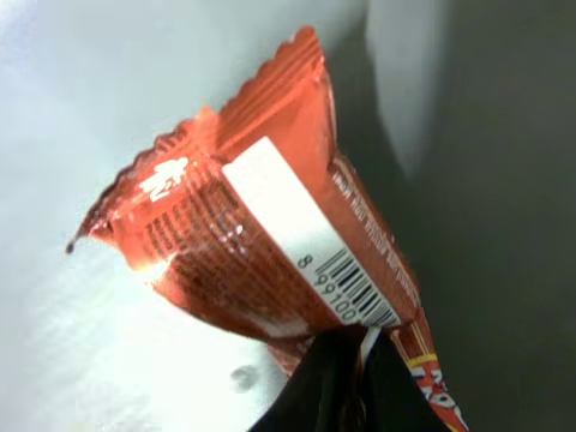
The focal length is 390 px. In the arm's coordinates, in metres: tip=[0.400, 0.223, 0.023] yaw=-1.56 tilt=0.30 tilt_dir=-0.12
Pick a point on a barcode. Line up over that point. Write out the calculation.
Barcode: at (351, 293)
Where the gripper would land: (343, 347)
Gap right in the image ≈ 0.000 m
Gap up in the image ≈ 0.020 m
Image right, in the arm's axes = (cos(yaw), sin(yaw)) = (cos(-1.56), sin(-1.56)) = (0.011, -1.000)
Image up, in the arm's axes = (-sin(yaw), cos(yaw)) = (1.000, 0.011)
Move = gap right × image right + gap up × image up = 0.000 × (0.011, -1.000) + 0.020 × (1.000, 0.011) = (0.020, 0.000) m
New position = tip + move = (0.400, 0.223) + (0.020, 0.000) = (0.420, 0.223) m
Distance to move = √(0.020² + 0.000²) = 0.02000 m
Lined up before the move (within 0.02 m)? 0.02000 ≥ 0.02, so no
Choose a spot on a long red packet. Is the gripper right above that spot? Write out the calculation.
Long red packet: at (237, 215)
Where the gripper would land: (343, 347)
Gap right in the image ≈ -0.022 m
Gap up in the image ≈ 0.036 m
Image right, in the arm's axes = (cos(yaw), sin(yaw)) = (cos(-1.56), sin(-1.56)) = (0.011, -1.000)
Image up, in the arm's axes = (-sin(yaw), cos(yaw)) = (1.000, 0.011)
Move = gap right × image right + gap up × image up = -0.022 × (0.011, -1.000) + 0.036 × (1.000, 0.011) = (0.036, 0.022) m
New position = tip + move = (0.400, 0.223) + (0.036, 0.022) = (0.436, 0.245) m
Distance to move = √(0.036² + 0.022²) = 0.042 m
Lined up (within 0.02 m)? 0.042 ≥ 0.02, so no
